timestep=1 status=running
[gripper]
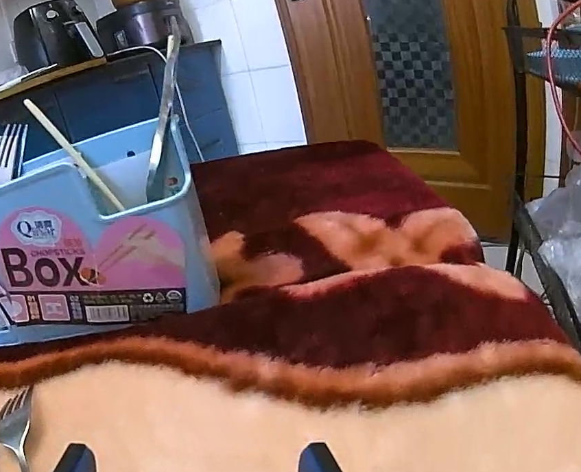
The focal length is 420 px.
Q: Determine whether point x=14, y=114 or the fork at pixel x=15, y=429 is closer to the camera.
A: fork at pixel x=15, y=429
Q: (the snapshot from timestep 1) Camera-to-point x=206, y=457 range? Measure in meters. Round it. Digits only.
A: 0.14
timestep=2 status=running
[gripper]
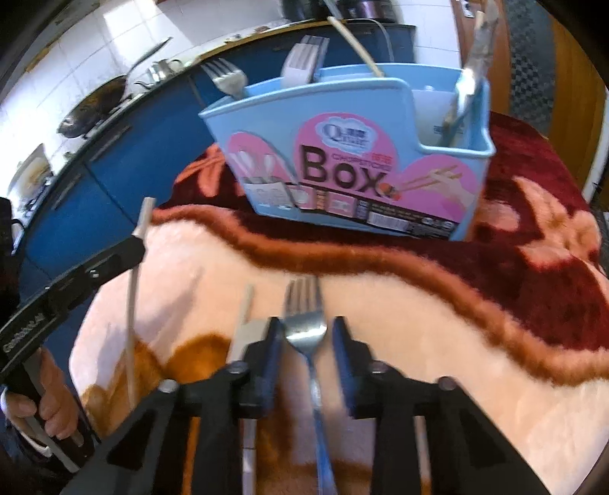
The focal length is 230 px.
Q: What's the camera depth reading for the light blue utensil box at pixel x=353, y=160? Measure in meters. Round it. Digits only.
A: 0.12
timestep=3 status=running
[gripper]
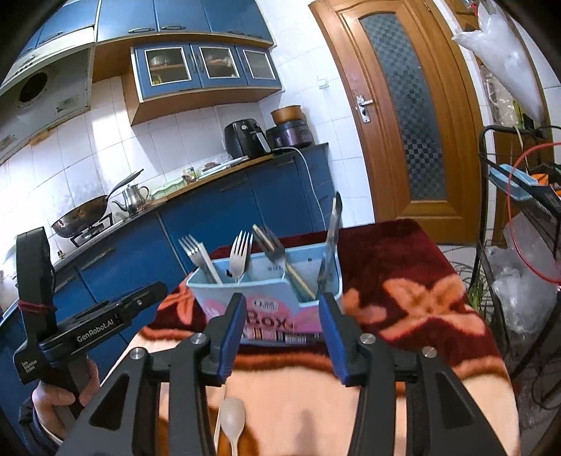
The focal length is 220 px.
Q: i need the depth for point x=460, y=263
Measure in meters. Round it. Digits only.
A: 0.97
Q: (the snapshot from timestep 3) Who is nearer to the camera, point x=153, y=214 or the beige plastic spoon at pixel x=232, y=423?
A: beige plastic spoon at pixel x=232, y=423
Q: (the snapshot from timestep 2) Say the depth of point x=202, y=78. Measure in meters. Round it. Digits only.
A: 0.46
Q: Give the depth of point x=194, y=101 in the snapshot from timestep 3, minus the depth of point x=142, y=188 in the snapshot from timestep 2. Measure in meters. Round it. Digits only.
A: 0.49
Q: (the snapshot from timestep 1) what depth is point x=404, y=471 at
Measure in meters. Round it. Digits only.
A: 0.13
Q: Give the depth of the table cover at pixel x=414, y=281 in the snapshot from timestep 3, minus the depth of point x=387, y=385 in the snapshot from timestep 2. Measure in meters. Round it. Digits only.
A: 0.21
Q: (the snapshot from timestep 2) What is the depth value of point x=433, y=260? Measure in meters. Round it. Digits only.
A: 0.13
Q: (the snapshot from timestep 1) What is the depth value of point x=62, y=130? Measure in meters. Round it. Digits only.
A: 0.90
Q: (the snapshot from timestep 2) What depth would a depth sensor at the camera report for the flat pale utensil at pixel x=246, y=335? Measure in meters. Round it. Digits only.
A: 0.13
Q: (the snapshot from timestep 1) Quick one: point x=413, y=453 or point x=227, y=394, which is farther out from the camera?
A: point x=227, y=394
